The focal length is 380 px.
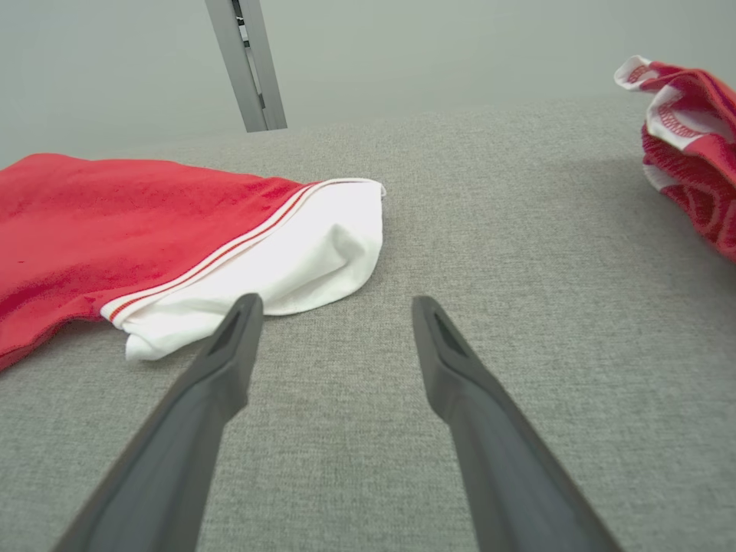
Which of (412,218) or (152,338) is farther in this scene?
(412,218)

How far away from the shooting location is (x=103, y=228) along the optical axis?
0.738ft

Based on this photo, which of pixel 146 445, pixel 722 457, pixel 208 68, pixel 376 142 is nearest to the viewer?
pixel 146 445

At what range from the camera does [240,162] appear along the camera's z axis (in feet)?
1.028

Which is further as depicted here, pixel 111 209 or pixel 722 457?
pixel 111 209

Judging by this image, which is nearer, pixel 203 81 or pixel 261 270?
pixel 261 270

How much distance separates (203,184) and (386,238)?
0.398 ft

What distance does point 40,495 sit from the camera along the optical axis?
13.3 centimetres

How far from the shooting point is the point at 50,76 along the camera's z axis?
57.4cm

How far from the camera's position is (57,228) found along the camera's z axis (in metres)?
0.232

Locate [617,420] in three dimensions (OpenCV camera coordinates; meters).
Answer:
(0.088, 0.051, 0.142)

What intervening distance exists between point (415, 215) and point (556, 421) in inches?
5.11

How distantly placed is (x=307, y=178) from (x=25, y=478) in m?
0.231

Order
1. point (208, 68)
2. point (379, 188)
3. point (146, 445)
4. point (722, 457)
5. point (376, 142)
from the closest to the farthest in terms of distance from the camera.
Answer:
1. point (146, 445)
2. point (722, 457)
3. point (379, 188)
4. point (376, 142)
5. point (208, 68)

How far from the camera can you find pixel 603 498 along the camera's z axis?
126 mm

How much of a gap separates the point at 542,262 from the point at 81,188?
293mm

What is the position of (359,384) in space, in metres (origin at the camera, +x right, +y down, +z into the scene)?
(-0.004, 0.044, 0.155)

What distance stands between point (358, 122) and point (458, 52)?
1.077ft

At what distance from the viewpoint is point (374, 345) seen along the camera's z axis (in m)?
0.168

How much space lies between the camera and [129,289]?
182 millimetres

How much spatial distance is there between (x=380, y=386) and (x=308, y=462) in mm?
40

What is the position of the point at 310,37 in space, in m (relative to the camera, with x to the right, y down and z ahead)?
(-0.089, -0.370, 0.568)

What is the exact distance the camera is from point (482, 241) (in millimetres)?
211
